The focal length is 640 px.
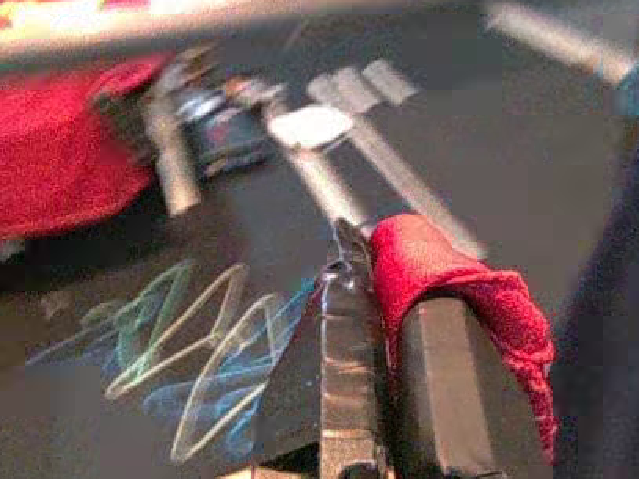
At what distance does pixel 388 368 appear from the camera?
75 mm

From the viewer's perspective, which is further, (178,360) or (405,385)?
(178,360)

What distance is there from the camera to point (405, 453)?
6.6 centimetres

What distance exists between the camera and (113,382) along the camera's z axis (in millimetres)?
1214

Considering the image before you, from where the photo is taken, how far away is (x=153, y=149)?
49.03 inches

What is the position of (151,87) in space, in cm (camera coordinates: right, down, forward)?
(-34.7, -31.5, 131.2)

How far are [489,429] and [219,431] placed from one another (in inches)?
43.49

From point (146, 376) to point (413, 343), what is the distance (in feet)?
3.983

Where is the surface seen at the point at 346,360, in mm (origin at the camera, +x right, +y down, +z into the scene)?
(3, 13, 73)

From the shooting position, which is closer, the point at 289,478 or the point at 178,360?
the point at 289,478

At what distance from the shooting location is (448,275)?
7.9cm

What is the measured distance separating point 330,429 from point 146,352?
1.258 meters

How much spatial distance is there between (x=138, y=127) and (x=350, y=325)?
120.2 centimetres

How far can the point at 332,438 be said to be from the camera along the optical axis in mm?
65

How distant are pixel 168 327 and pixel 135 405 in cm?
18.8

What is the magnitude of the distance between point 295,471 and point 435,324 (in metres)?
0.022

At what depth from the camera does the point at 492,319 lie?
0.268 ft

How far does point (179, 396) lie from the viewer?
46.24 inches

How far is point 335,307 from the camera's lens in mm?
80

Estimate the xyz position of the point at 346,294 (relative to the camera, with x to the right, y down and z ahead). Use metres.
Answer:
(0.003, 0.007, 0.082)
